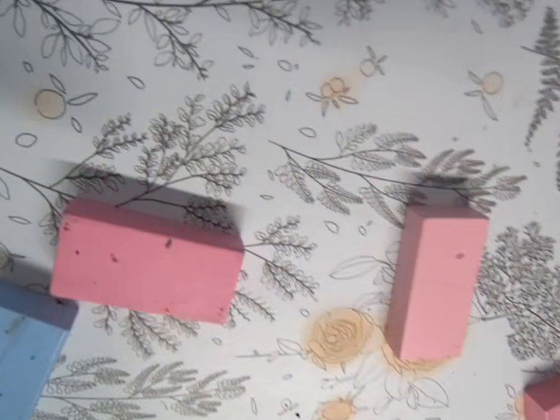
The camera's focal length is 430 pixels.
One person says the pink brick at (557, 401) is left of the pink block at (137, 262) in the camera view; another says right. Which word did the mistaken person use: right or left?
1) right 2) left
2
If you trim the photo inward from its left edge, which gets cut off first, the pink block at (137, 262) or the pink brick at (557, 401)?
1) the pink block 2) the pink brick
1
